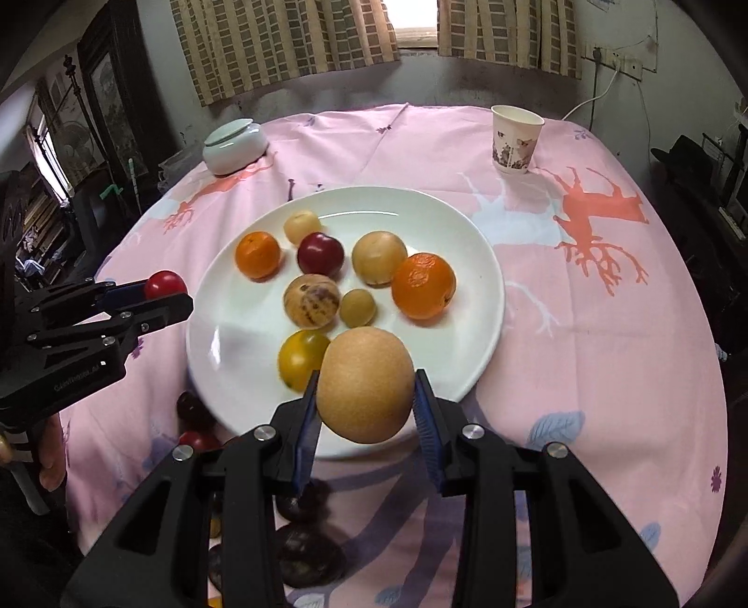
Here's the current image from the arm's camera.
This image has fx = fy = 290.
Suppose the image were accidentally flipped horizontally. Would the red tomato at (162,284) then show up to the left or right of the yellow fruit at (367,376)?
A) right
B) left
-> A) right
If the arm on the image's left takes whichever of the two is further left, which does it take, the red tomato at (162,284) or the yellow fruit at (367,376)?
A) the yellow fruit
B) the red tomato
-> B) the red tomato
Sorting items by how far they are from the camera, farthest first, does the red tomato at (162,284) come after the yellow fruit at (367,376)?
A) yes
B) no
-> B) no
